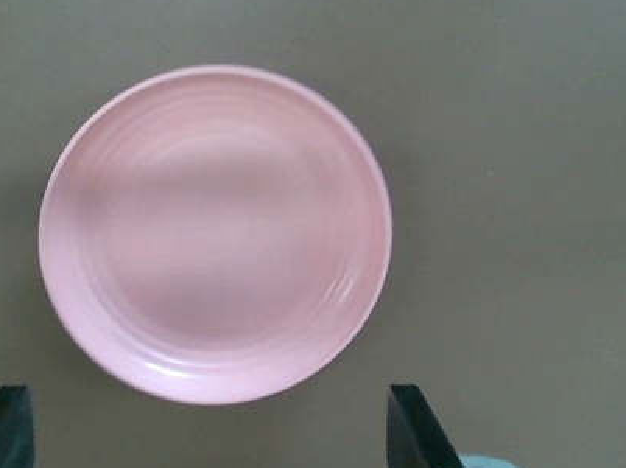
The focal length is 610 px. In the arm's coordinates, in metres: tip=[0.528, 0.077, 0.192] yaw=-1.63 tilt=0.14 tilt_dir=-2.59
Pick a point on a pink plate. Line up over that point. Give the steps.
Pink plate: pixel (215, 234)
Spot straight below the gripper: (204, 208)
Offset right in the image: about 0.006 m
Offset up in the image: about -0.017 m
Image right, in the arm's axes = (cos(yaw), sin(yaw)) = (cos(-1.63), sin(-1.63)) = (-0.059, -0.998)
Image up, in the arm's axes = (-sin(yaw), cos(yaw)) = (0.998, -0.059)
Move = offset right * image right + offset up * image up = 0.006 * (-0.059, -0.998) + (-0.017) * (0.998, -0.059) = (-0.017, -0.005) m
Target = tip + move = (0.528, 0.077) + (-0.017, -0.005) = (0.511, 0.072) m
Distance to move = sqrt((-0.017)^2 + (-0.005)^2) = 0.018 m
Lined up to begin with (within 0.02 m)? 0.018 < 0.02, so yes
